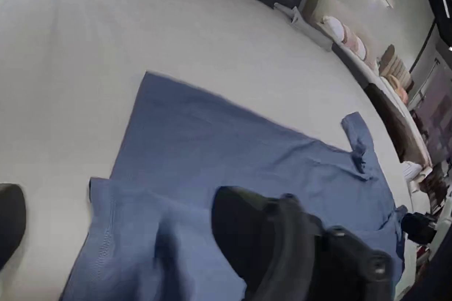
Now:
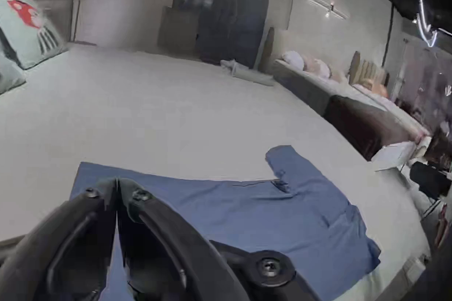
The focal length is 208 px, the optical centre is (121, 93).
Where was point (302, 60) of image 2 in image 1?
[342, 31]
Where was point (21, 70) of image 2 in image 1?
out of view
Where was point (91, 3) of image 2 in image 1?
out of view
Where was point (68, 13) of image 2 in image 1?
out of view
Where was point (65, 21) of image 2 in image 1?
out of view
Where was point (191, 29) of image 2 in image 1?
out of view
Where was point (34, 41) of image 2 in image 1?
out of view
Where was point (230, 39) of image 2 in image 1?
out of view
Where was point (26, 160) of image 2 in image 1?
out of view
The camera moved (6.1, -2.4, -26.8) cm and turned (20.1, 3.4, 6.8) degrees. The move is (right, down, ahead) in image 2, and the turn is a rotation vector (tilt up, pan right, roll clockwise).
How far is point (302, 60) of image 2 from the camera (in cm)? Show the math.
In image 1: (342, 31)
Lens distortion: too large to triangulate
Depth ~ 210.4 cm
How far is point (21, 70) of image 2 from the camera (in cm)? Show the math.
In image 1: out of view, so can't triangulate
Depth ~ 81.8 cm
